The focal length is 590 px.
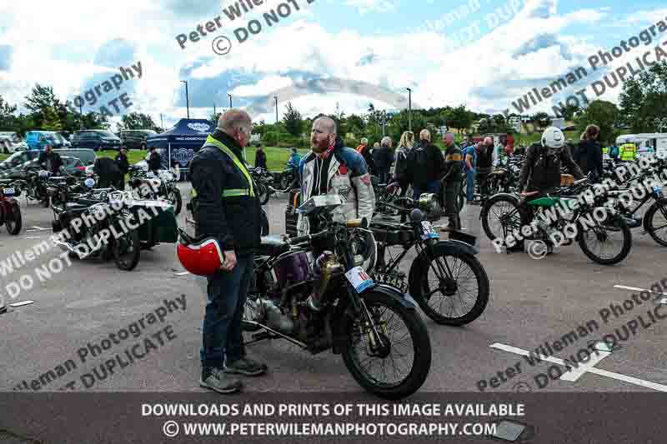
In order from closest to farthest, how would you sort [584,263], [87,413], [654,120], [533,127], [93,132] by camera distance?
[87,413]
[584,263]
[533,127]
[93,132]
[654,120]

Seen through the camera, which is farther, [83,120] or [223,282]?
[83,120]

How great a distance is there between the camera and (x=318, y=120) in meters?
5.21

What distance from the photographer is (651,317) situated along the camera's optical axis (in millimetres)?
5250

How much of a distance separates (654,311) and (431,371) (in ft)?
8.58

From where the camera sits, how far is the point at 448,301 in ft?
16.9

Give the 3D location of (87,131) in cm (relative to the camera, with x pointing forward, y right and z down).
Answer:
(4131, -1737, -641)

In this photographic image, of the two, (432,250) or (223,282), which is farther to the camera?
(432,250)

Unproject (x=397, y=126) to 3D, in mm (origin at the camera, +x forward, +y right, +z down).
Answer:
(49594, 5400, -8117)

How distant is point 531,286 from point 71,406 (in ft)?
15.7

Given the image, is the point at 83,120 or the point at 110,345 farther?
the point at 83,120

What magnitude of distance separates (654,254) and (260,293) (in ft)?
20.1

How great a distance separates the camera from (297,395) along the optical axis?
12.5 ft

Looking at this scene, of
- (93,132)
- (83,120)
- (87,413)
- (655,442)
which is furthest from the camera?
(83,120)

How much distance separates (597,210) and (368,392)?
498cm

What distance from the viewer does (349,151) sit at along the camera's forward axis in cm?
525

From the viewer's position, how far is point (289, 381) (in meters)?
4.04

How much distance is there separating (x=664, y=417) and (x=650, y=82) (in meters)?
89.3

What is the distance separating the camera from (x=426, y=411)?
3510 millimetres

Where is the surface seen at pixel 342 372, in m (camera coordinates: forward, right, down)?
(4.17, 0.06, 1.07)

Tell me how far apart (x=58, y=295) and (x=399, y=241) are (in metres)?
4.05

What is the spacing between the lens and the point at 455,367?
13.8 ft

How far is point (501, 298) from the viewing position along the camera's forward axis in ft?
19.8
